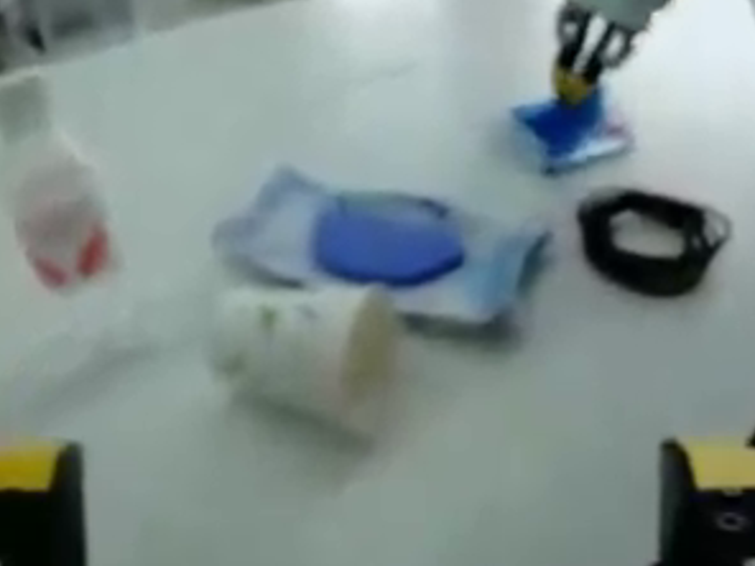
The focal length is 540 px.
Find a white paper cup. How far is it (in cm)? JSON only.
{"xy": [304, 350], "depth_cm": 23.4}
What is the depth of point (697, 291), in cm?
31.6
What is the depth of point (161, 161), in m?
0.52
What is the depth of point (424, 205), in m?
0.41
